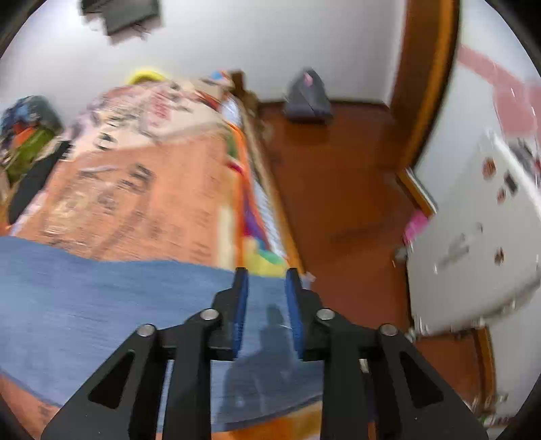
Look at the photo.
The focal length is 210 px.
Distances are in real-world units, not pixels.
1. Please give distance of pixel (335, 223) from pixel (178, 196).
Around 74.2 cm.
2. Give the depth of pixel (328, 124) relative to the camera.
Around 134.7 cm.
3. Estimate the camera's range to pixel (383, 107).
Around 154.8 cm.
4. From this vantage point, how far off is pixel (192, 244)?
Around 23.1 cm.
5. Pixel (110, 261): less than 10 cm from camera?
Nope.
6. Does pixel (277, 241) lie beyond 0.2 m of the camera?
Yep.
